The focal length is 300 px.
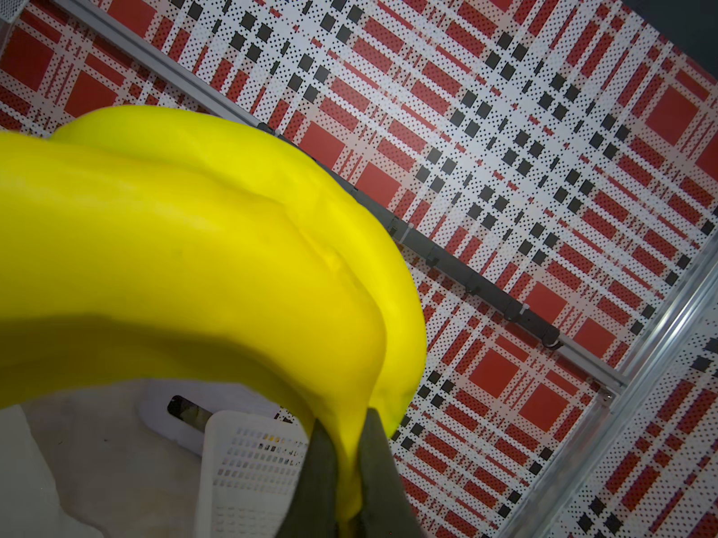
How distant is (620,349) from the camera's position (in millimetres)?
584

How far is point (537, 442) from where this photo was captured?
0.601 m

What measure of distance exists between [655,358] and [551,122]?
427 mm

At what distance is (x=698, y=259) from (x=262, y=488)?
824 millimetres

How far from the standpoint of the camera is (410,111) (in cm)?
51.4

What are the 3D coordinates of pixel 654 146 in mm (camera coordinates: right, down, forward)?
(507, -196, 541)

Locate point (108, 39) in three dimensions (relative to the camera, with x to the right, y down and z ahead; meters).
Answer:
(-0.391, -0.334, 0.445)

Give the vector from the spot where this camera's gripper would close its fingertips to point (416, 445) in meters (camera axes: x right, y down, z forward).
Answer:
(0.115, 0.275, 0.507)

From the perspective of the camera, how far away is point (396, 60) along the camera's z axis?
502mm

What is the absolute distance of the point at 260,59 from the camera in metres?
0.491

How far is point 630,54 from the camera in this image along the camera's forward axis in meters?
0.517

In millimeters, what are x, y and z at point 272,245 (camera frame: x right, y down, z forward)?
(-19, -5, 65)

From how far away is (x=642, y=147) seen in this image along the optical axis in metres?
0.540

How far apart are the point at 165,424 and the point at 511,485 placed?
2.085 feet

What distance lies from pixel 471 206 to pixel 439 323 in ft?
0.673

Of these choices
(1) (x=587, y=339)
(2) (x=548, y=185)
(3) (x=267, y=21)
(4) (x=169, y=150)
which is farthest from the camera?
(1) (x=587, y=339)

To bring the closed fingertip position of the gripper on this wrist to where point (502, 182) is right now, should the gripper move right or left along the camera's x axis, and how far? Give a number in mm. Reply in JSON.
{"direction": "right", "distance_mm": 253}

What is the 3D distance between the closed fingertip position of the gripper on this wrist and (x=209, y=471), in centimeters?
33.3

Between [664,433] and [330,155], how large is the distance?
689mm

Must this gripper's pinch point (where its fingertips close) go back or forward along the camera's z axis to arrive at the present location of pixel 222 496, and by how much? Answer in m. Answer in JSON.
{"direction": "forward", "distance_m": 0.325}

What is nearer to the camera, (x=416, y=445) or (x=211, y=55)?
(x=211, y=55)

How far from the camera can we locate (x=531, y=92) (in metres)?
0.519

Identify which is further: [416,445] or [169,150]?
[416,445]

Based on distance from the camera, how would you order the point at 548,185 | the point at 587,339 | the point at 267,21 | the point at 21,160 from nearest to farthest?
the point at 21,160, the point at 267,21, the point at 548,185, the point at 587,339

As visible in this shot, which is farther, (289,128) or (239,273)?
(289,128)

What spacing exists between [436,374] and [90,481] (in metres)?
0.529

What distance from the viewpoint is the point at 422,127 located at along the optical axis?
1.701ft
